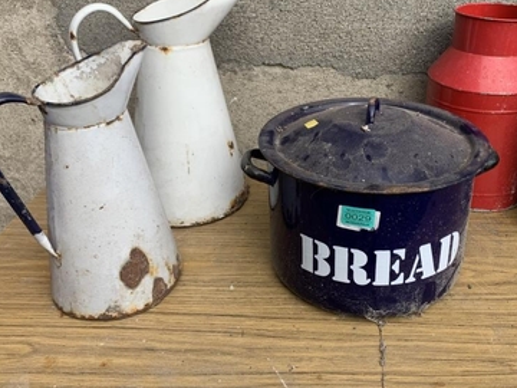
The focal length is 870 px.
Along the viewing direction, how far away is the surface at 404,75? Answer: Approximately 154.9 centimeters
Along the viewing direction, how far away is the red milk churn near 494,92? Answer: Approximately 135.1 centimeters
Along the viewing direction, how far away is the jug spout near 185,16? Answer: Approximately 127.4 centimeters
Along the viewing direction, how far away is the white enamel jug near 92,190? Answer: Approximately 114.3 centimeters
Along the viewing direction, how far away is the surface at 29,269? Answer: Approximately 129.1 centimeters
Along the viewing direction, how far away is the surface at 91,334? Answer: Approximately 116.8 centimeters
